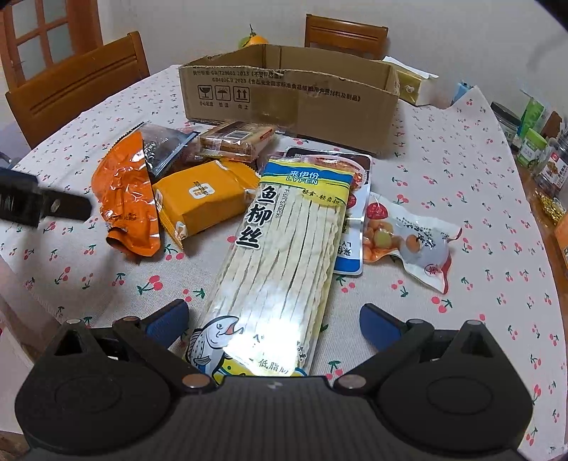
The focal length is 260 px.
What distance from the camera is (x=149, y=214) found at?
0.560 feet

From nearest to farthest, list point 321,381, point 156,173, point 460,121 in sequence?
point 321,381 → point 156,173 → point 460,121

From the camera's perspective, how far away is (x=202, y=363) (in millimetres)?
123

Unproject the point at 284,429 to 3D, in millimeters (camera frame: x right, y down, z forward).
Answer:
(2, 36, 42)

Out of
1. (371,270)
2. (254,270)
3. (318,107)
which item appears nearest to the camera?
(254,270)

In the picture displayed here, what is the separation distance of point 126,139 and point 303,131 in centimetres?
18.5

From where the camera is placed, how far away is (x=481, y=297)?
0.157 metres

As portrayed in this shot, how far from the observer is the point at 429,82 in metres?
0.386

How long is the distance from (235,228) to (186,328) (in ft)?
0.276

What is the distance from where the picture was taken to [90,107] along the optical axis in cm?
45.8

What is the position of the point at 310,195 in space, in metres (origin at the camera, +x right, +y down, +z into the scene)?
(0.024, -0.032, 0.178)

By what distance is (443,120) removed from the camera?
0.385 metres

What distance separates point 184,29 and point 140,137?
158.1 centimetres

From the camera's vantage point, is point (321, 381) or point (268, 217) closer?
point (321, 381)

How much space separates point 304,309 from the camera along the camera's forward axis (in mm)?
137

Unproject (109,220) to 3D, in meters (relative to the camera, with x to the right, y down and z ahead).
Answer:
(-0.121, -0.016, 0.167)

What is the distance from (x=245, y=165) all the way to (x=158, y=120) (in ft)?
0.681

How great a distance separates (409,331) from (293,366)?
62 millimetres

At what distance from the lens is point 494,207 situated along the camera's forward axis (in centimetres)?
22.8

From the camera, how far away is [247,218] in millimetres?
172

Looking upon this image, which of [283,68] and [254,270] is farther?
[283,68]

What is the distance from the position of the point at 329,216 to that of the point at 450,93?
136.1 centimetres
